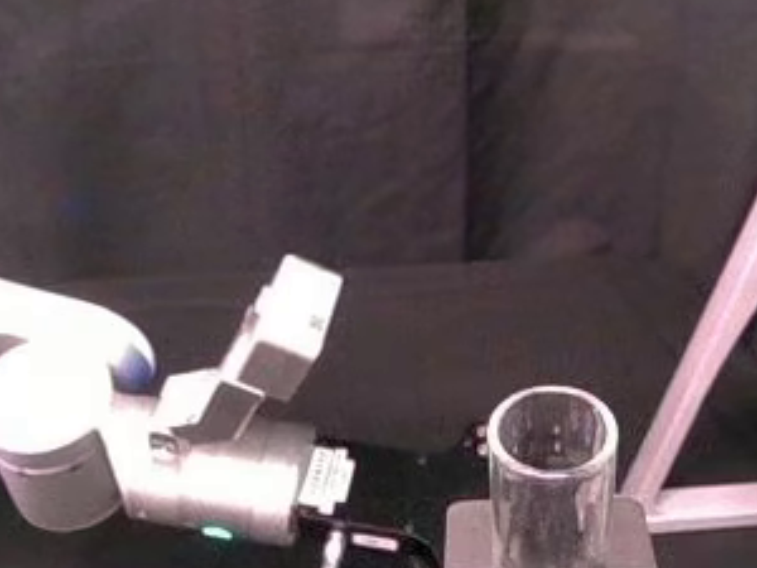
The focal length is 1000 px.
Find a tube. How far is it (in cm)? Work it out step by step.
Location: (553, 437)
Opposite edges: (495, 560), (604, 560)
Size in the image = 604 − 495 = 109 px
Actual size ≈ 1.8 cm
Distance = focal length × actual size ÷ size in the image = 1000 × 1.8 ÷ 109 = 16.5 cm
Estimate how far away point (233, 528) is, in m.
0.457
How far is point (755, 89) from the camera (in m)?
0.873
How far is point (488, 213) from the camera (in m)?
0.920
